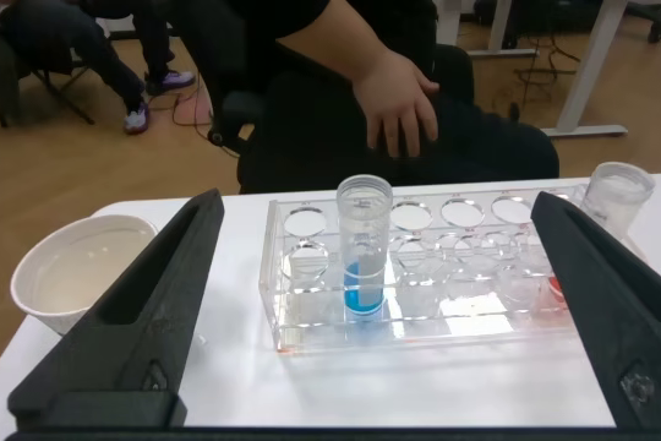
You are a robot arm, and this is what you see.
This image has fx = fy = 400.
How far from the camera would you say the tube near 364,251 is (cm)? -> 22.7 cm
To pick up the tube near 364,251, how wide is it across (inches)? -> 1.1 in
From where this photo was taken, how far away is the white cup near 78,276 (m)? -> 0.238 m
